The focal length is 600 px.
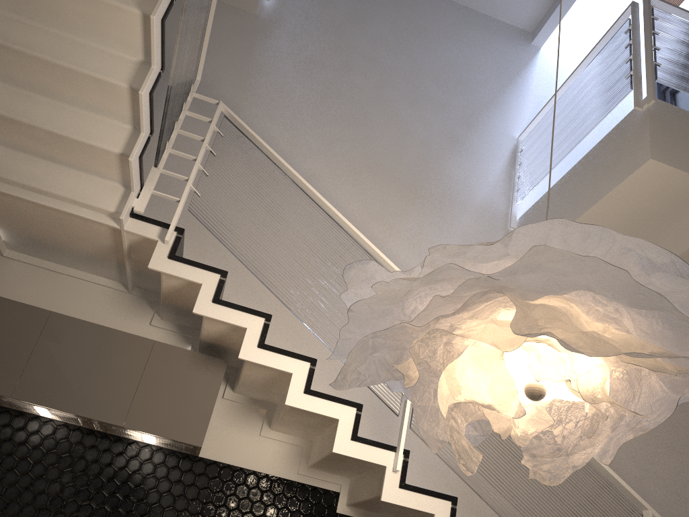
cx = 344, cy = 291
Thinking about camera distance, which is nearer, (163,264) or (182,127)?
(163,264)

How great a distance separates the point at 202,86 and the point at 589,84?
3000 mm

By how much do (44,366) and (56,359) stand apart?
0.07 metres

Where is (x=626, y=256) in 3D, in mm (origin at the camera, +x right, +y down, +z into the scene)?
(583, -71, 1233)

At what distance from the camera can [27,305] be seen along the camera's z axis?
3407 millimetres

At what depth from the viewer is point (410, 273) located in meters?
1.49

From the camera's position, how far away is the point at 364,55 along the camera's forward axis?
17.8 ft

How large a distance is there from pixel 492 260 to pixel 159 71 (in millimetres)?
2253

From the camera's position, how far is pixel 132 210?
3204 mm

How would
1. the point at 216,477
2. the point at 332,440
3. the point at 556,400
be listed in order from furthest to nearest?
the point at 216,477 → the point at 332,440 → the point at 556,400

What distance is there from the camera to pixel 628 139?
12.5 ft

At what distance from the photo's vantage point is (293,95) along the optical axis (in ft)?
16.5

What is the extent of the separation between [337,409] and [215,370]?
2.86 feet

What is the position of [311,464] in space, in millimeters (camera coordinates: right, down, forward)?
(-203, 1073, 3701)

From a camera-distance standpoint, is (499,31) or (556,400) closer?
(556,400)

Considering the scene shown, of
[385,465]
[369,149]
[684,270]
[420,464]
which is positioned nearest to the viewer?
[684,270]

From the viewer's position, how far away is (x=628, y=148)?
12.4ft

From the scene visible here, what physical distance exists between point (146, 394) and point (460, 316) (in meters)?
2.43

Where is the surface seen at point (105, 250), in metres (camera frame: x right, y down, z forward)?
(-1.43, -0.25, 3.56)

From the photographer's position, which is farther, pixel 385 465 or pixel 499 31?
pixel 499 31

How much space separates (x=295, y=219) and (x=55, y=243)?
1491 mm

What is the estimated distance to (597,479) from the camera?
10.8 ft

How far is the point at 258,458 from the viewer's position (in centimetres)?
377
